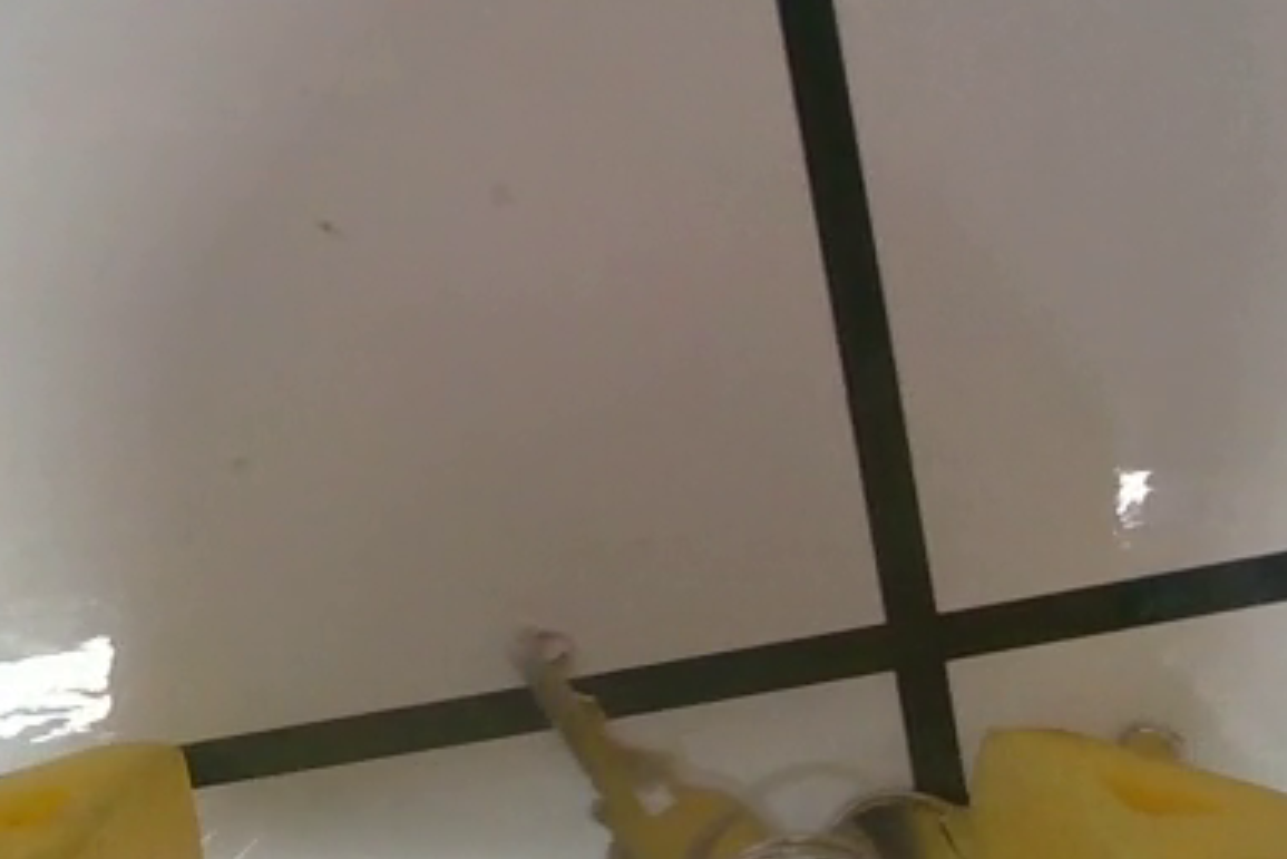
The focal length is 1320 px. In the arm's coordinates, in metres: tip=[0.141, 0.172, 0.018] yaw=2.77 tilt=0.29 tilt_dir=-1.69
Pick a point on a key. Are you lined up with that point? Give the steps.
Key: at (673, 830)
Going straight down, the gripper lands at: (588, 732)
Offset right in the picture ≈ 0.007 m
Offset up in the picture ≈ -0.008 m
Picture right, in the arm's axes = (cos(yaw), sin(yaw)) = (cos(2.77), sin(2.77)) = (-0.932, 0.363)
Picture up, in the arm's axes = (-sin(yaw), cos(yaw)) = (-0.363, -0.932)
Move = offset right × picture right + offset up × picture up = 0.007 × (-0.932, 0.363) + (-0.008) × (-0.363, -0.932) = (-0.004, 0.010) m
Target = tip + move = (0.141, 0.172) + (-0.004, 0.010) = (0.137, 0.182) m
Length of the move = √((-0.004)² + 0.010²) = 0.011 m
Lined up (within 0.02 m)? 0.011 < 0.02, so yes
